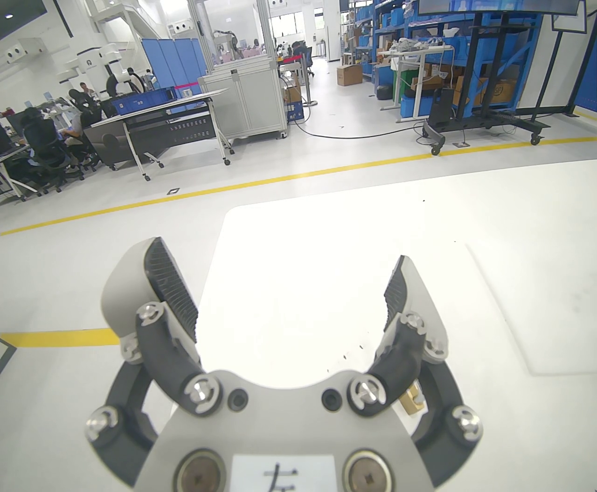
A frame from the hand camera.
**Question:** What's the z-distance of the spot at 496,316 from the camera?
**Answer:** That's 0.262 m.

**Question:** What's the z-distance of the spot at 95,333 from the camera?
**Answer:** That's 1.202 m.

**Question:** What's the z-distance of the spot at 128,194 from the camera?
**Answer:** That's 2.483 m.

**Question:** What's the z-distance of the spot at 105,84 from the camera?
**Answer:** That's 2.885 m.

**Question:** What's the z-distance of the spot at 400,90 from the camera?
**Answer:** That's 3.013 m.

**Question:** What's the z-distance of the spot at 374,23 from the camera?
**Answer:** That's 4.162 m.

